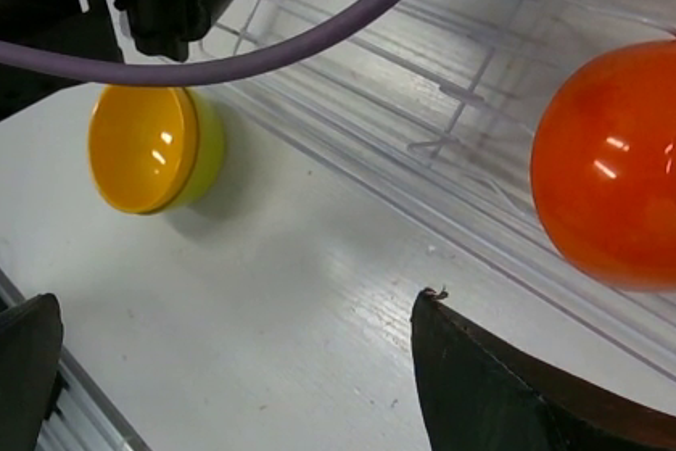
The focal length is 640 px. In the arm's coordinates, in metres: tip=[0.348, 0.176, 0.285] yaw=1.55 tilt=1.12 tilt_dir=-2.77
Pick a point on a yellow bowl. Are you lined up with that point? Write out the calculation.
Yellow bowl: at (155, 137)
Going straight down, the gripper lands at: (546, 304)
Error right in the picture ~ -0.284 m
Error up in the picture ~ 0.135 m
Picture right, in the arm's axes = (cos(yaw), sin(yaw)) = (cos(1.55), sin(1.55)) = (0.021, 1.000)
Picture up, in the arm's axes = (-sin(yaw), cos(yaw)) = (-1.000, 0.021)
Move = error right * picture right + error up * picture up = -0.284 * (0.021, 1.000) + 0.135 * (-1.000, 0.021) = (-0.141, -0.281) m
Target = tip + move = (0.348, 0.176) + (-0.141, -0.281) = (0.207, -0.105) m
Distance to move = sqrt((-0.141)**2 + (-0.281)**2) = 0.314 m
Lined up (within 0.02 m)? 0.314 >= 0.02, so no
